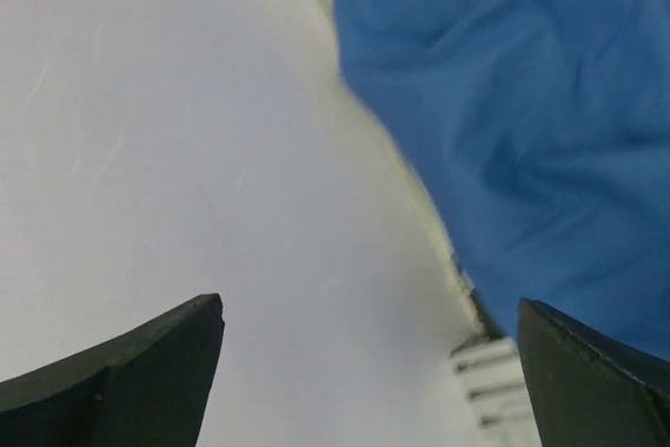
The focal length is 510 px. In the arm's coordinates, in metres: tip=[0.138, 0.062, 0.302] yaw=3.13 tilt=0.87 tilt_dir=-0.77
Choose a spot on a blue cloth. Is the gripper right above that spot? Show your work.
Blue cloth: at (621, 100)
Spot straight below the gripper: (641, 170)
Offset right in the image: about -0.019 m
Offset up in the image: about 0.047 m
Image right, in the arm's axes = (cos(yaw), sin(yaw)) = (cos(3.13), sin(3.13)) = (-1.000, 0.012)
Image up, in the arm's axes = (-sin(yaw), cos(yaw)) = (-0.012, -1.000)
Move = offset right * image right + offset up * image up = -0.019 * (-1.000, 0.012) + 0.047 * (-0.012, -1.000) = (0.018, -0.047) m
New position = tip + move = (0.138, 0.062) + (0.018, -0.047) = (0.156, 0.015) m
Length of the move = sqrt(0.018^2 + (-0.047)^2) = 0.050 m
Lined up (within 0.02 m)? 0.050 >= 0.02, so no
